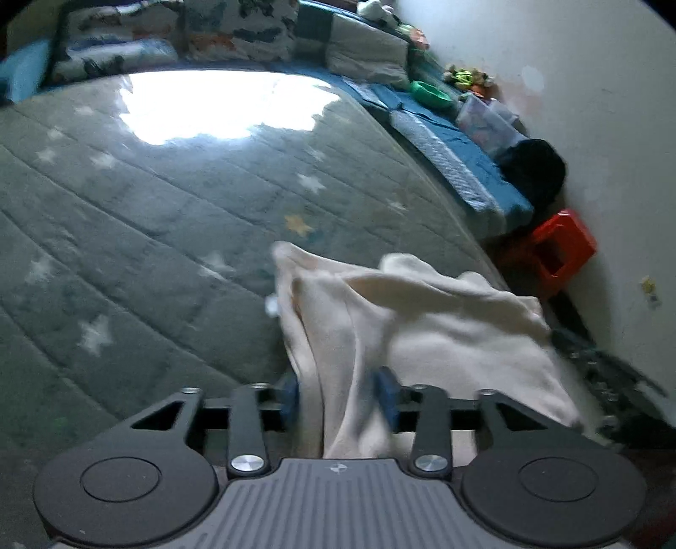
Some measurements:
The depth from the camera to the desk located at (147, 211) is 198 mm.
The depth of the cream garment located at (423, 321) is 208 mm.
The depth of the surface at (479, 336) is 220 mm.
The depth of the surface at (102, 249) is 169 mm.
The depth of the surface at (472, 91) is 1558 mm.
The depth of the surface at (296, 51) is 1383 mm.
